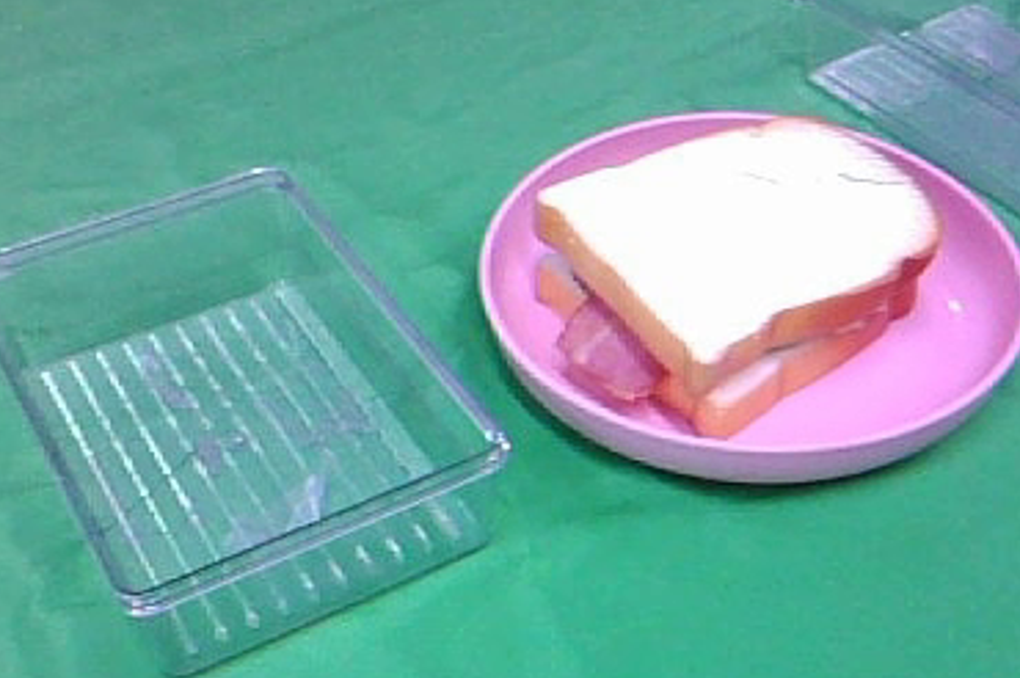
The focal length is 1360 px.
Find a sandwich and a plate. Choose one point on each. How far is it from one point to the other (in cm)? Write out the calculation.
Sandwich: pixel (718, 268), depth ≈ 50.6 cm
Plate: pixel (897, 398), depth ≈ 51.7 cm
Difference across the image ≈ 8.4 cm
Depth difference = 51.7 - 50.6 = 1.1 cm
Total distance = √(difference across the image² + depth difference²) = √(8.4² + 1.1²) = 8.5 cm
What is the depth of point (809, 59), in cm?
67.3
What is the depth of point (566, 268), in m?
0.54
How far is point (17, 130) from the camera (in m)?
0.66
